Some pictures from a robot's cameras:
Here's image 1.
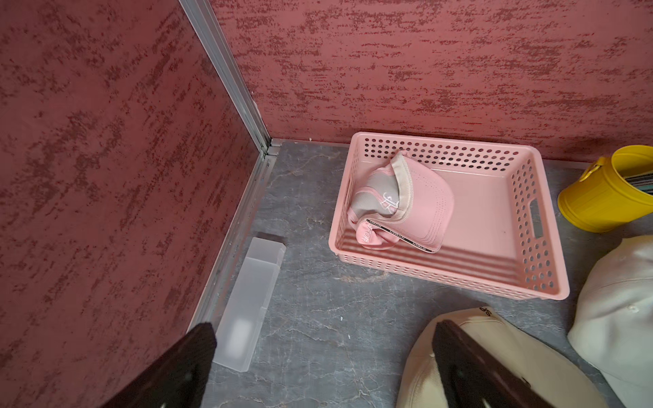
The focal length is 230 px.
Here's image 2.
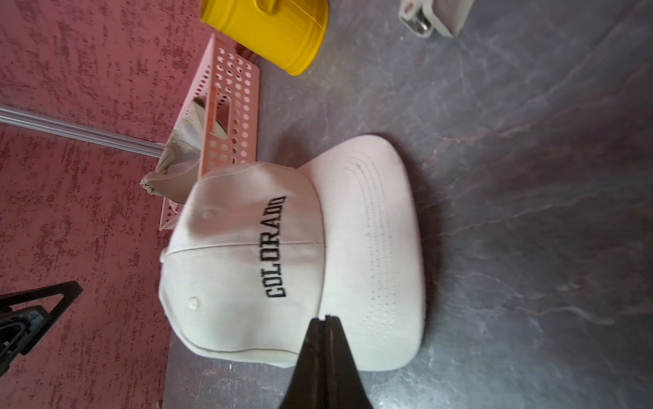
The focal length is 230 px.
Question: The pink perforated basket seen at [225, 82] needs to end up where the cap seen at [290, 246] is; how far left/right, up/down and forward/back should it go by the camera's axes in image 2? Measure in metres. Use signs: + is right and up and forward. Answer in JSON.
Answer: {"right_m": 0.124, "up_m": -0.201, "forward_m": -0.174}

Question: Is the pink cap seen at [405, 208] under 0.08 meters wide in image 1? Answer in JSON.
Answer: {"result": false}

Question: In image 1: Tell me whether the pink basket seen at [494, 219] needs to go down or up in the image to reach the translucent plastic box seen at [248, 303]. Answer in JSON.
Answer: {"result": "down"}

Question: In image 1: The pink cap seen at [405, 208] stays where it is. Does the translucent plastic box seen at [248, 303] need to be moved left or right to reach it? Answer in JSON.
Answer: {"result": "right"}

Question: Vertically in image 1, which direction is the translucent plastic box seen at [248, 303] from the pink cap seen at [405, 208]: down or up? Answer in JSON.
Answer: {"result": "down"}

